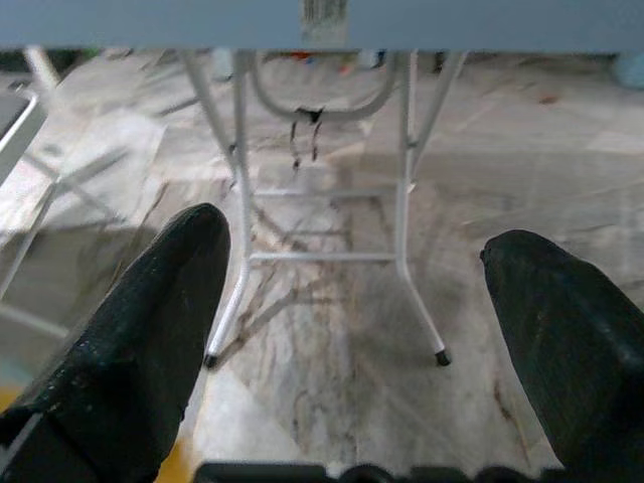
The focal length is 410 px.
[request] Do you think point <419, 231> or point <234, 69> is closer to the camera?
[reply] Point <234, 69>, I think.
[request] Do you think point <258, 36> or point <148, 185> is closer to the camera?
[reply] Point <258, 36>, I think.
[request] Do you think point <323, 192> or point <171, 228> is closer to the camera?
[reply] Point <171, 228>, I think.
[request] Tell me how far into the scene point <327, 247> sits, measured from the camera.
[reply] 44.1in.
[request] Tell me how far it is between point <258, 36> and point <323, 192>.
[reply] Around 38.7in, point to point.
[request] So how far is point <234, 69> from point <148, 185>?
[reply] Best guess: 27.2in.
